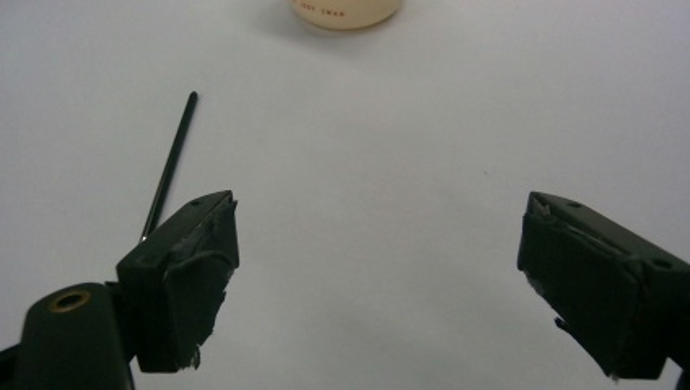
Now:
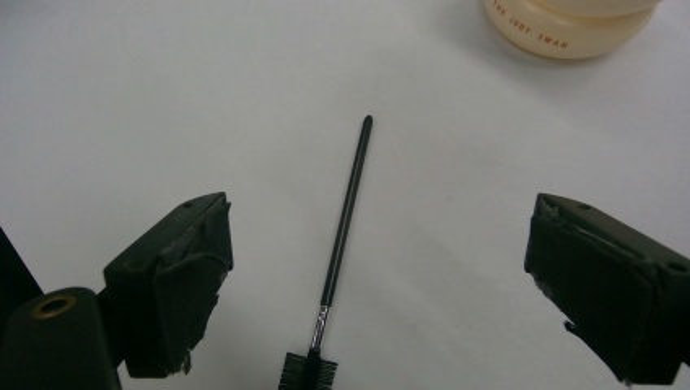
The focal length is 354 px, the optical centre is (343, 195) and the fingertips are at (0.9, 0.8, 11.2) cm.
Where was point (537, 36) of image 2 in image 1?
[321, 11]
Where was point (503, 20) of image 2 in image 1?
[297, 6]
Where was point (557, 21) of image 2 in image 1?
out of view
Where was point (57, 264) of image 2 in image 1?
out of view
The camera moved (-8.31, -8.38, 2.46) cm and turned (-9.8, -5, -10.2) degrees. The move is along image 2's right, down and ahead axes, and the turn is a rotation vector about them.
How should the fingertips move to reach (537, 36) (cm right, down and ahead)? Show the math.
Same point in image 1: (321, 11)
Lens distortion: small
With the camera's turn undone = (321, 11) rotated by (9.8, 5, 10.2) degrees = (394, -73)
Parallax in x = 394 − 537 = -143 px
Pixels from centre = 394 − 343 = 51 px
Depth = (focal length × move right − pixels from centre × move ahead) ÷ parallax = (354 × (-8.31) − 51 × 2.46) ÷ (-143) = (-2941.74 − 125.46) ÷ (-143) = -3067.2 ÷ (-143) = 21.4 cm
Right of the camera ≈ 11.9 cm
Down from the camera ≈ -9.7 cm
Offset = (right, down, depth) − fingertips = (11.9, -9.7, 21.4) − (0.9, 0.8, 11.2) = (11.0, -10.5, 10.2) cm
Is that point where the fingertips would close? no
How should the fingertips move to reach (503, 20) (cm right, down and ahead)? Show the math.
Same point in image 1: (297, 6)
Lens distortion: small
With the camera's turn undone = (297, 6) rotated by (9.8, 5, 10.2) degrees = (368, -83)
Parallax in x = 368 − 503 = -135 px
Pixels from centre = 368 − 343 = 25 px
Depth = (focal length × move right − pixels from centre × move ahead) ÷ parallax = (354 × (-8.31) − 25 × 2.46) ÷ (-135) = (-2941.74 − 61.5) ÷ (-135) = -3003.24 ÷ (-135) = 22.2 cm
Right of the camera = (x − centre x) × depth ÷ focal length = (503 − 343) × 22.2 ÷ 354 = 10.0 cm
Down from the camera = (y − centre y) × depth ÷ focal length = (20 − 195) × 22.2 ÷ 354 = -11.0 cm
Offset = (right, down, depth) − fingertips = (10.0, -11.0, 22.2) − (0.9, 0.8, 11.2) = (9.1, -11.8, 11.0) cm
Is that point where the fingertips would close? no
